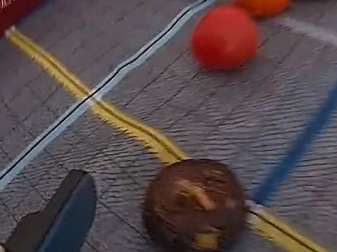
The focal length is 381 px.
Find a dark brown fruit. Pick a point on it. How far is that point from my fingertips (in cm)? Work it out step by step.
Where the fingertips would meet: at (219, 177), depth ≈ 12.9 cm
Dark brown fruit: at (195, 215), depth ≈ 12.1 cm
Ahead = object depth − fingertip depth = 12.1 − 12.9 = -0.8 cm
Right of the fingertips ≈ -0.8 cm
Down from the fingertips ≈ 1.1 cm
Straight-line distance = √(ahead² + right² + down²) = √((-0.8)² + (-0.8)² + 1.1²) = 1.6 cm
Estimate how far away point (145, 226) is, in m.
0.130
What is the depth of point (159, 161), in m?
0.161
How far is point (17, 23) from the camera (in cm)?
24.1
